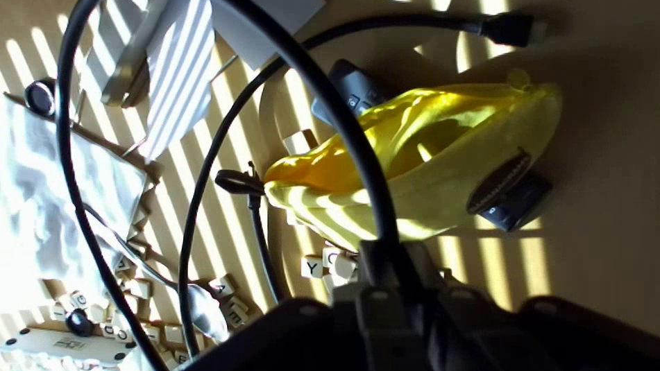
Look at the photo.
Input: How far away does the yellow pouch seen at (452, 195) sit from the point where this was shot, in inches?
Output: 13.5
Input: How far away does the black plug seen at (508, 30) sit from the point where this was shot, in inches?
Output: 13.7
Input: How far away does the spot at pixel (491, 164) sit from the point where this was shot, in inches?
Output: 13.2
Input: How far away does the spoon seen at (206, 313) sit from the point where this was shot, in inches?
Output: 18.6
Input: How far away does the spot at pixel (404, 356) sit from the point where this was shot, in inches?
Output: 3.8
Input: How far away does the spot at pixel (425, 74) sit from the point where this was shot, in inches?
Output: 14.8
